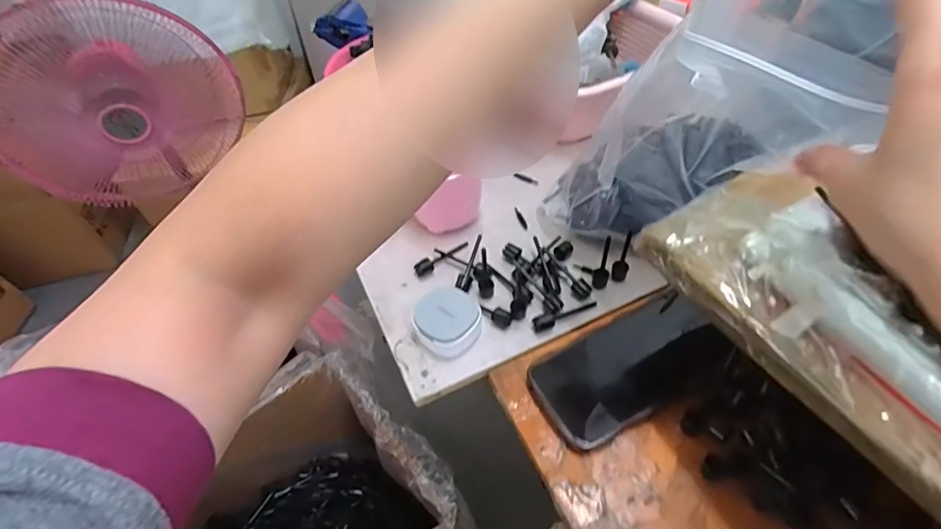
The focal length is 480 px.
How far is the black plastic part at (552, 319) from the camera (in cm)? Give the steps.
Edges: (532, 327), (597, 303)
Actual span ≈ 6.1 cm
Span in pixels = √((597 − 532)² + (327 − 303)²) = 69 px
Depth = focal length × actual span ÷ span in pixels = 480 × 6.1 ÷ 69 = 42.4 cm
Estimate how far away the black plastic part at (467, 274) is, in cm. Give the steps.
Edges: (482, 236), (456, 287)
Actual span ≈ 5.6 cm
Span in pixels = √((482 − 456)² + (287 − 236)²) = 57 px
Depth = focal length × actual span ÷ span in pixels = 480 × 5.6 ÷ 57 = 47.2 cm
